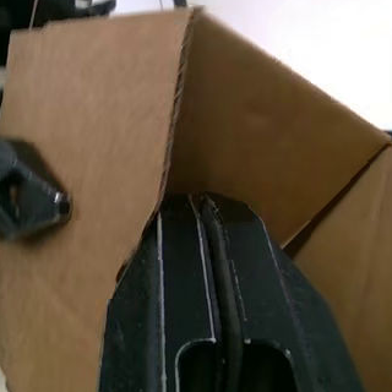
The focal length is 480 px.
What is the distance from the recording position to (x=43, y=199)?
0.350ft

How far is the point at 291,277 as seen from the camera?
0.228ft

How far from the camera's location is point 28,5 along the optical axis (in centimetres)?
17.3

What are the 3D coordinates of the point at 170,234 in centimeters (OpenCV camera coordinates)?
(-0.4, 0.6, 7.8)

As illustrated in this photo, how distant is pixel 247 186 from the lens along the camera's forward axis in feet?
0.344

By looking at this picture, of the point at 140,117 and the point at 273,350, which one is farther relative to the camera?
the point at 140,117

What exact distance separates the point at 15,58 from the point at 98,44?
0.197 ft

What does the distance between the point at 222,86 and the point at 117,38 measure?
0.023m

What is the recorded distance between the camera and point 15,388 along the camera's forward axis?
0.126m

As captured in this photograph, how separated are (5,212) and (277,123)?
69 millimetres

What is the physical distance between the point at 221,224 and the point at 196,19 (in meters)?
0.035

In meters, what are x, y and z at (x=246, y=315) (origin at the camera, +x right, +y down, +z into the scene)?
(0.006, 0.015, 0.062)

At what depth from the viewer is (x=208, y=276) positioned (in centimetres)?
6.8

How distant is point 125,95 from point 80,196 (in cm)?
2.6

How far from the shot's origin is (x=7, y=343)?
134 mm

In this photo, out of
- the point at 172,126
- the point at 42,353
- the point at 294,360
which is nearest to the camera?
the point at 294,360

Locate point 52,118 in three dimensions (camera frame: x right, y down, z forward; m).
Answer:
(-0.036, -0.019, 0.117)

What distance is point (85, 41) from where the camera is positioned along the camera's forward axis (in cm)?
10.4

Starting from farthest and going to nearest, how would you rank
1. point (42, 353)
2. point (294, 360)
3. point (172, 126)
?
point (42, 353), point (172, 126), point (294, 360)

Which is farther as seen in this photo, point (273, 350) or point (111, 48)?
point (111, 48)

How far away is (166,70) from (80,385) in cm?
6.6

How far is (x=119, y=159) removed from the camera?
9.0 cm
